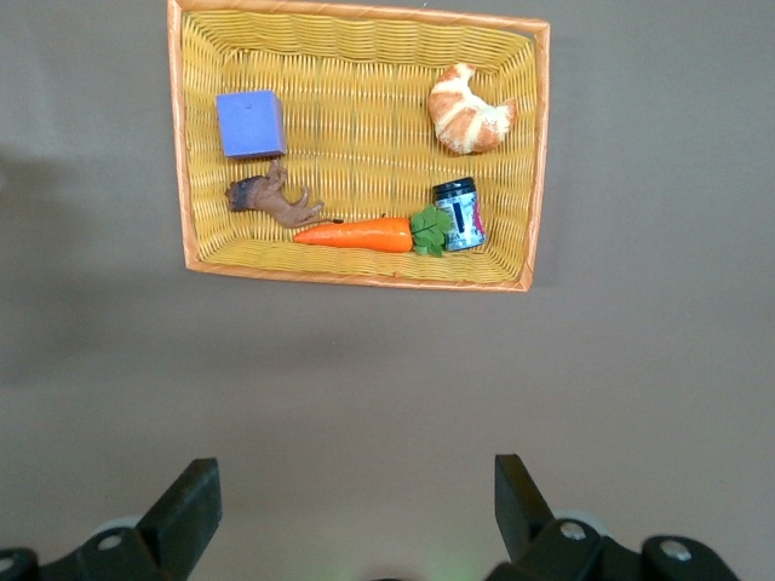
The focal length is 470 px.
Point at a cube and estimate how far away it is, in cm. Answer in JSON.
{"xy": [248, 115], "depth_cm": 49.3}
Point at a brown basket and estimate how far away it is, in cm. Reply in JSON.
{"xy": [351, 72], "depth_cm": 54.4}
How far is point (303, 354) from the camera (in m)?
0.610
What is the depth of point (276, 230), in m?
0.574
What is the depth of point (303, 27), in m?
0.490
